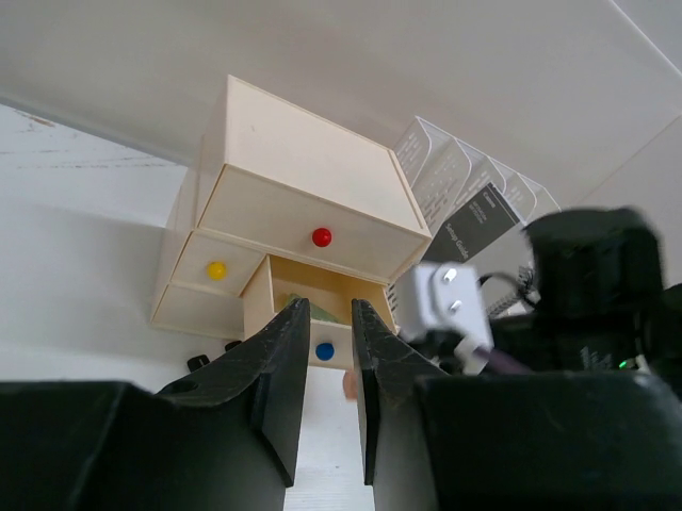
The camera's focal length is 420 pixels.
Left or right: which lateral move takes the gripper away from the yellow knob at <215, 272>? right
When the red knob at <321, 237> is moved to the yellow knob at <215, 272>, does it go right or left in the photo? left
